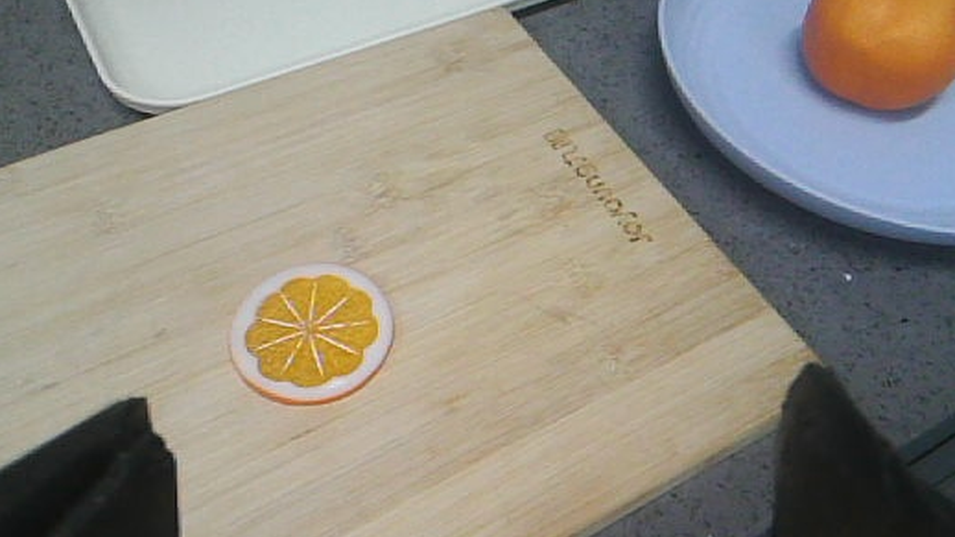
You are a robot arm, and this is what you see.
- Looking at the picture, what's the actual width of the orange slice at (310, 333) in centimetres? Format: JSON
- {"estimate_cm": 5.6}
